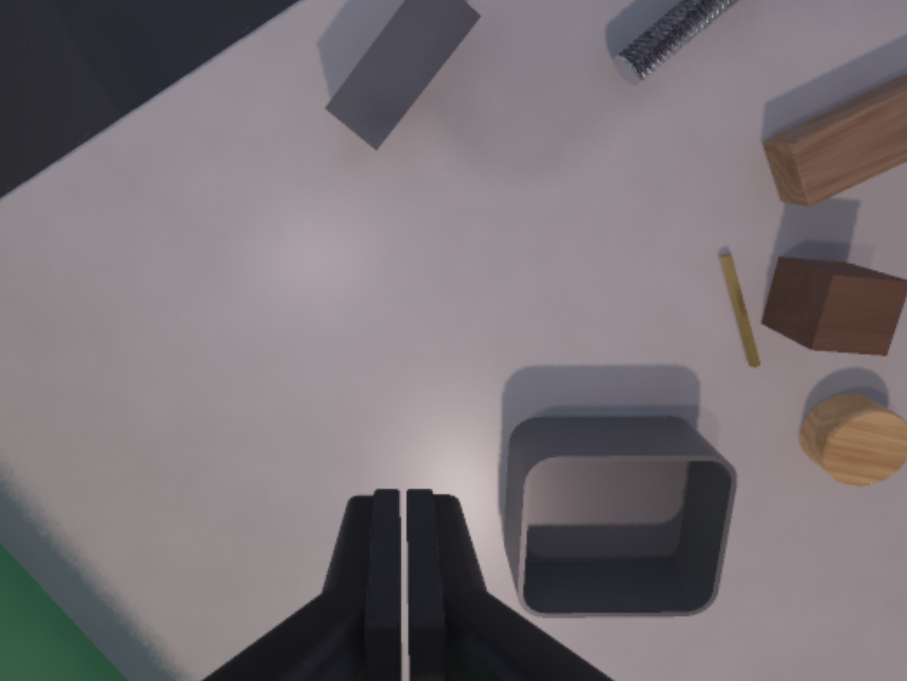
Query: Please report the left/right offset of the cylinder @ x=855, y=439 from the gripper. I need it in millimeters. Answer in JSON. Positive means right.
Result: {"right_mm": 284}
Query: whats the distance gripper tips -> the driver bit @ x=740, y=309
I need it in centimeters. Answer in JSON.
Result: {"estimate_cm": 31.8}
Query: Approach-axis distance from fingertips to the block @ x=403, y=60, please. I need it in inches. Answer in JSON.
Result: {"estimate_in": 7.9}
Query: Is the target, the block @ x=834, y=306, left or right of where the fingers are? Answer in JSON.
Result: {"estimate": "right"}
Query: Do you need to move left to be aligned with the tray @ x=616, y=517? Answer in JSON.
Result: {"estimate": false}
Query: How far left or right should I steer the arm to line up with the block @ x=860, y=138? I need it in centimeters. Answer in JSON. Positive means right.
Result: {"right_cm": 24.7}
